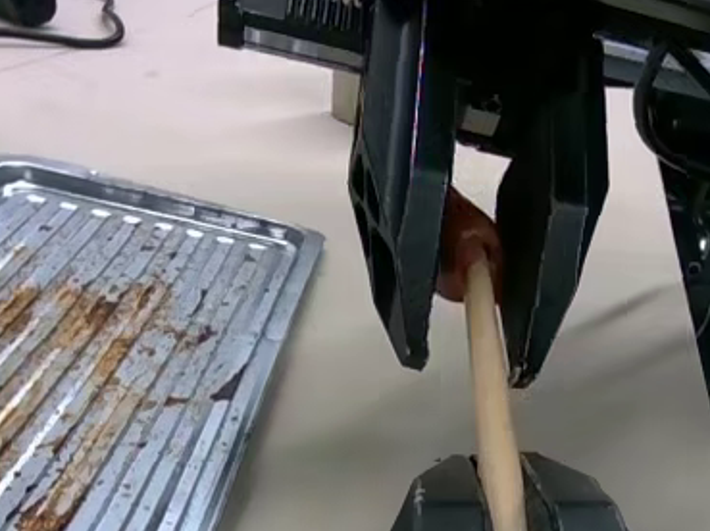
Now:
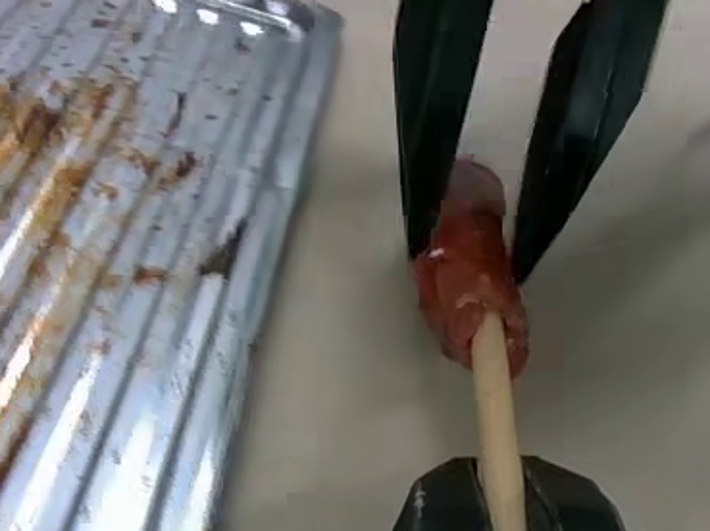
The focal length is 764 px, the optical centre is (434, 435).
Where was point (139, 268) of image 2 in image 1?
[168, 397]
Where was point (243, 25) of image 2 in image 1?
[251, 246]
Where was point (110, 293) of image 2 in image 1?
[147, 412]
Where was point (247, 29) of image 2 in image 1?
[253, 248]
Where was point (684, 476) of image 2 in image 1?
hidden
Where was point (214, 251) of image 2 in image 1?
[223, 385]
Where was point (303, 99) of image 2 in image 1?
[292, 289]
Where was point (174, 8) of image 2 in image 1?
[200, 236]
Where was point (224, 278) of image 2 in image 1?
[229, 401]
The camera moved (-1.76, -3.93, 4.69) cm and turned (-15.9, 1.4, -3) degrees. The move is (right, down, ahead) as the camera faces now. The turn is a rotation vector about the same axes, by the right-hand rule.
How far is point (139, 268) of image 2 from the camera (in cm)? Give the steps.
In image 1: (168, 397)
Lens distortion: small
Without the rotation = (168, 397) rotated by (15.9, -1.4, 3) degrees = (139, 159)
Parallax in y = 159 − 268 = -109 px
Pixels from centre = 159 − 435 = -276 px
Depth = (focal length × move down − pixels from centre × move ahead) ÷ parallax = (764 × (-3.93) − (-276) × 4.69) ÷ (-109) = (-3002.52 − (-1294.44)) ÷ (-109) = -1708.08 ÷ (-109) = 15.7 cm
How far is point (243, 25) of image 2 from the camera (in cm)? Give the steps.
In image 1: (251, 246)
Lens distortion: small
Without the rotation = (251, 246) rotated by (15.9, -1.4, 3) degrees = (225, -16)
Parallax in y = -16 − 25 = -41 px
Pixels from centre = -16 − 435 = -451 px
Depth = (focal length × move down − pixels from centre × move ahead) ÷ parallax = (764 × (-3.93) − (-451) × 4.69) ÷ (-41) = (-3002.52 − (-2115.19)) ÷ (-41) = -887.33 ÷ (-41) = 21.6 cm
